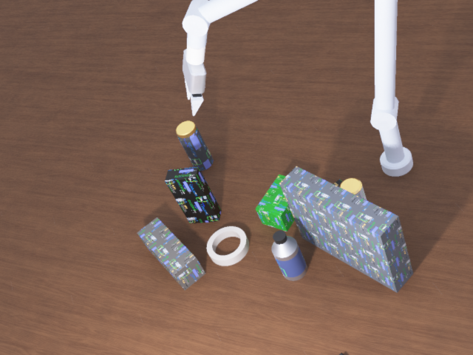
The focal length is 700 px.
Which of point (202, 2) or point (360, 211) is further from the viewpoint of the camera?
point (202, 2)

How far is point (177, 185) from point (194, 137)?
0.20 metres

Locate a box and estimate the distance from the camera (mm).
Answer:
[349,228], 1476 mm

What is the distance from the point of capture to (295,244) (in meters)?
1.59

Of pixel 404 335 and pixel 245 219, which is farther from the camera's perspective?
pixel 245 219

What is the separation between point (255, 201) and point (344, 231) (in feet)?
1.30

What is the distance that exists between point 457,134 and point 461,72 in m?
0.24

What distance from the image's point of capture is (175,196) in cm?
180.0

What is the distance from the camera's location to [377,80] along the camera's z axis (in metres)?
1.56

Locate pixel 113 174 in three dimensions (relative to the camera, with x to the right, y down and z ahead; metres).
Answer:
(-0.373, -0.008, 2.121)

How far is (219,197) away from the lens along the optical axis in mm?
1913

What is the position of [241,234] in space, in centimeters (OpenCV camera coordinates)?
(1.2, 14.2, 176.6)

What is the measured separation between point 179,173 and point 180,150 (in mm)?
344

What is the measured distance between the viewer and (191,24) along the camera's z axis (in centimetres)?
157.5

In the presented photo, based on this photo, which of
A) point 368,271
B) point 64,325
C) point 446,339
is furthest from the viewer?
point 64,325

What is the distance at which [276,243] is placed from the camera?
1.58m

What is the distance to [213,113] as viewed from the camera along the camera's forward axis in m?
2.16

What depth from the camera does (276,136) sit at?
2.00m
